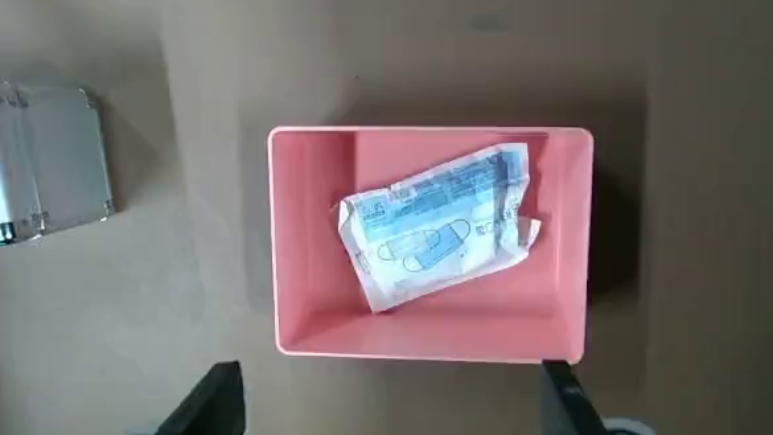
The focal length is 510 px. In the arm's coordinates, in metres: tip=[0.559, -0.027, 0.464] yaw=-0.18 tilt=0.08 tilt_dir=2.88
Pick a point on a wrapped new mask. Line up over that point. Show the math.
Wrapped new mask: pixel (441, 225)
Spot straight below the gripper: (449, 192)
Offset right in the picture ≈ -0.008 m
Offset up in the picture ≈ -0.038 m
Picture right, in the arm's axes = (cos(yaw), sin(yaw)) = (cos(-0.18), sin(-0.18)) = (0.984, -0.179)
Picture up, in the arm's axes = (-sin(yaw), cos(yaw)) = (0.179, 0.984)
Move = offset right × picture right + offset up × picture up = -0.008 × (0.984, -0.179) + (-0.038) × (0.179, 0.984) = (-0.015, -0.036) m
Goal = tip + move = (0.559, -0.027) + (-0.015, -0.036) = (0.544, -0.063) m
Length of the move = √((-0.015)² + (-0.036)²) = 0.039 m
Lined up before the move (within 0.02 m)? 0.039 ≥ 0.02, so no
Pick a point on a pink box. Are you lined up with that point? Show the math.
Pink box: pixel (428, 351)
Spot straight below the gripper: (449, 192)
Offset right in the picture ≈ -0.019 m
Offset up in the picture ≈ -0.161 m
Picture right, in the arm's axes = (cos(yaw), sin(yaw)) = (cos(-0.18), sin(-0.18)) = (0.984, -0.179)
Picture up, in the arm's axes = (-sin(yaw), cos(yaw)) = (0.179, 0.984)
Move = offset right × picture right + offset up × picture up = -0.019 × (0.984, -0.179) + (-0.161) × (0.179, 0.984) = (-0.048, -0.155) m
Goal = tip + move = (0.559, -0.027) + (-0.048, -0.155) = (0.511, -0.182) m
Length of the move = √((-0.048)² + (-0.155)²) = 0.162 m
Lined up (within 0.02 m)? 0.162 ≥ 0.02, so no
